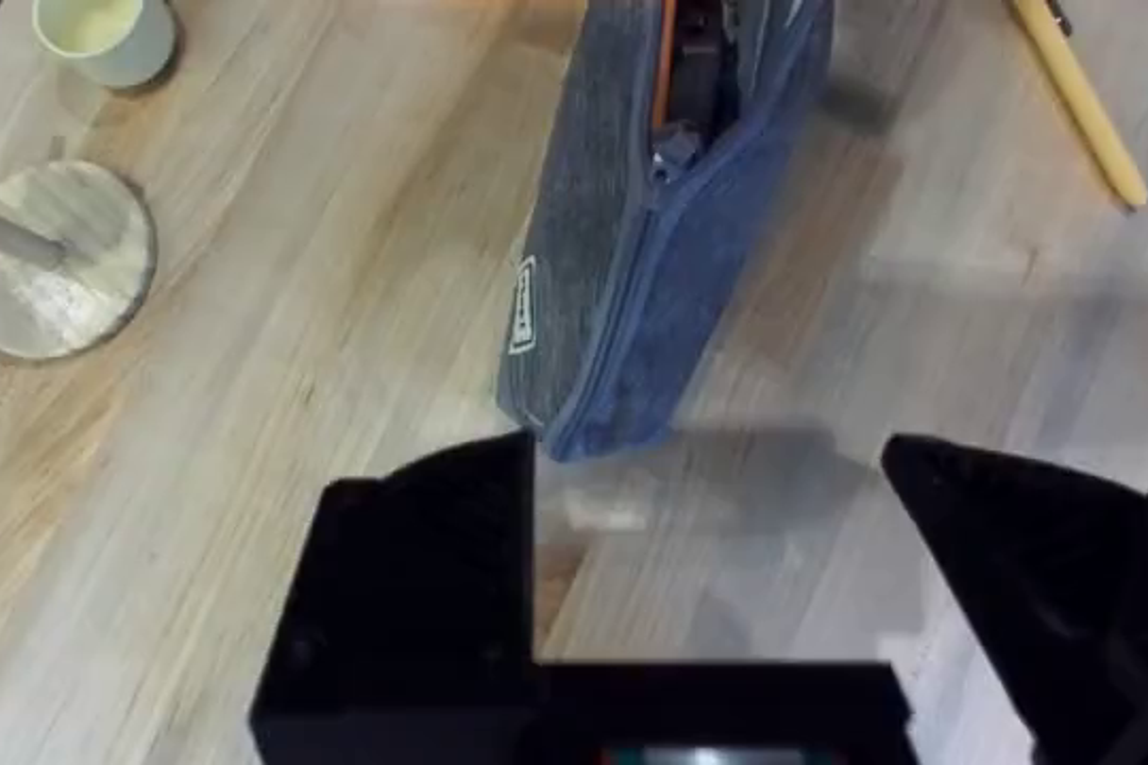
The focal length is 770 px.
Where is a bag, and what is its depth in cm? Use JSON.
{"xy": [653, 192], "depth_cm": 25.8}
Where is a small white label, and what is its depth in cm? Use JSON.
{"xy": [521, 328], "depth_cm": 32.3}
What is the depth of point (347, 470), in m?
0.354
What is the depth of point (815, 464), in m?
0.330
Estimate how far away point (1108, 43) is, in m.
0.346
